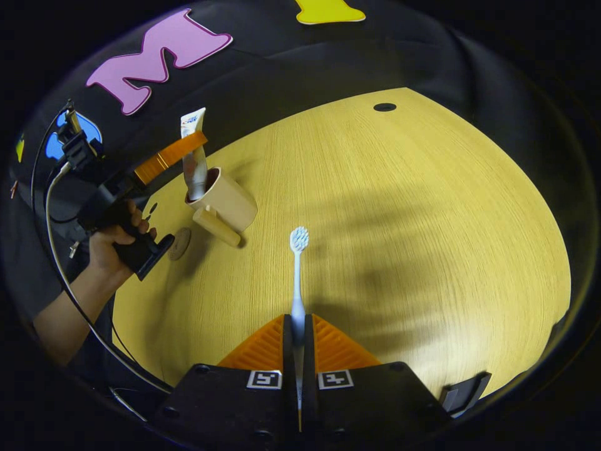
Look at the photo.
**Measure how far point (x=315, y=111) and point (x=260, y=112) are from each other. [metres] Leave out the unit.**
0.152

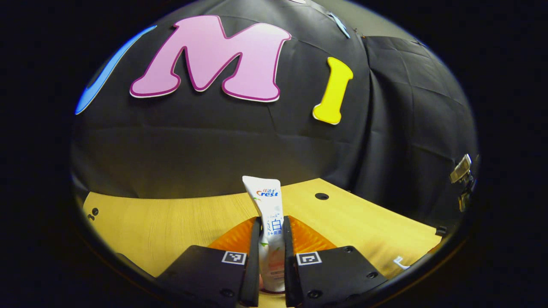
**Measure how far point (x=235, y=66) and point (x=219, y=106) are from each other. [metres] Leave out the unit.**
0.116

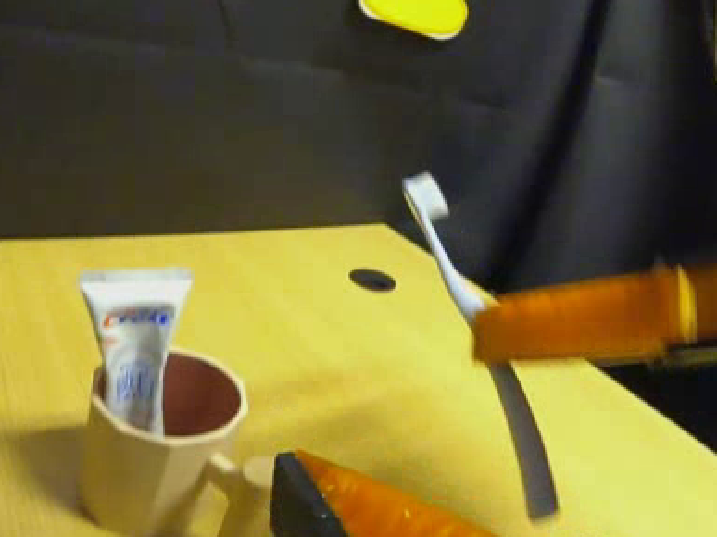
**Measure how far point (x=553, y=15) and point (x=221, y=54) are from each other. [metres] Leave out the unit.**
0.515

